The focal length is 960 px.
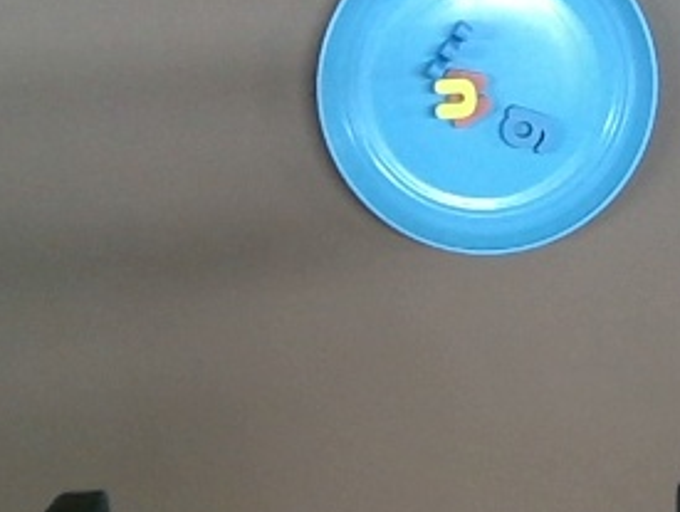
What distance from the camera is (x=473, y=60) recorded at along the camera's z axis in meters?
0.56

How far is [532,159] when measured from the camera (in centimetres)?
56.8

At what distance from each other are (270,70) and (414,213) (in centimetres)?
12.1

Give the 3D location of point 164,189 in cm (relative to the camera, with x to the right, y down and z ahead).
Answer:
(-10.5, -4.2, 60.0)

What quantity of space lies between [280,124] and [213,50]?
0.06 m

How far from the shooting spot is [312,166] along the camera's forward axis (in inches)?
23.15

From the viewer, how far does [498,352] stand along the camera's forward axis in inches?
24.22

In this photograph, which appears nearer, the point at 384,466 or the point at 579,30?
the point at 579,30

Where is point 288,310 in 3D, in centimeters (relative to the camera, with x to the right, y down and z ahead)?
(-3.1, 3.3, 61.8)

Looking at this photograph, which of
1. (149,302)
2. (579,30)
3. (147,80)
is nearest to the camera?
(579,30)

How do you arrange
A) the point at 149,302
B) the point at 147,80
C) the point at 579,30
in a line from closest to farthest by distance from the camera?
1. the point at 579,30
2. the point at 147,80
3. the point at 149,302

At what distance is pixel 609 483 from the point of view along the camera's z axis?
638 mm

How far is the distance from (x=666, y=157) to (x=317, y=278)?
0.23m

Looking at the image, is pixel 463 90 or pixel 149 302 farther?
pixel 149 302

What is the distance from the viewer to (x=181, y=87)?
1.903ft

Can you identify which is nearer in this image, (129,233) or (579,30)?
(579,30)

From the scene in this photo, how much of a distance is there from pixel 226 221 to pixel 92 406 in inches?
6.03

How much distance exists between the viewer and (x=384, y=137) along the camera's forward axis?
57.2 centimetres

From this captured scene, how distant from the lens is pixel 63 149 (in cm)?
59.8

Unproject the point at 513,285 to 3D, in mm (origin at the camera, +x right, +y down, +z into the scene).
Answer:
(110, 18, 601)

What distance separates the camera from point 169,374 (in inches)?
25.14

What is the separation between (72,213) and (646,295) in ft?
1.18

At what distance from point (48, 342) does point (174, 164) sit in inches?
5.64
